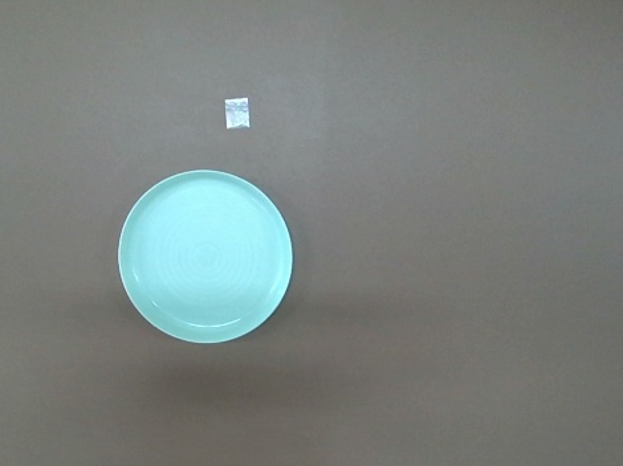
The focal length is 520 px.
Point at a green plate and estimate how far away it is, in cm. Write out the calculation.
Pixel: (204, 246)
Endpoints: (118, 256), (292, 256)
Span in pixels = 292 − 118 = 174 px
Real span ≈ 18.4 cm
Distance from the camera = focal length × real span / span in pixels = 520 × 18.4 / 174 = 55.0 cm
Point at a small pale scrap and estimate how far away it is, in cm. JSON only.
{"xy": [237, 114], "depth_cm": 52.7}
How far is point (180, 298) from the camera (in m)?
0.563
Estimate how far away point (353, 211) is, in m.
0.543
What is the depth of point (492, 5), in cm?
49.9
